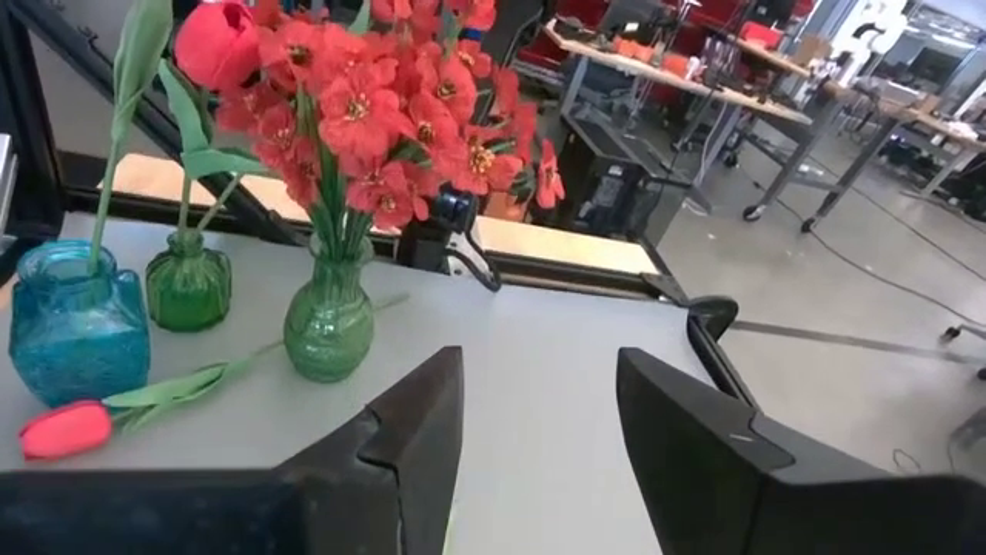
With y growing downward, would a filter keeping objects whose y is greater than the y of the small green vase at <190, 285> keep the pink tulip at <70, 429>?
=> Yes.
If the gripper and the blue vase at <70, 333> were listed in the camera's left-to-right order, would the blue vase at <70, 333> come last?
=> No.
Gust hitting the pink tulip at <70, 429> on its centre-facing side: would it move left or right in the photo?
=> Left.
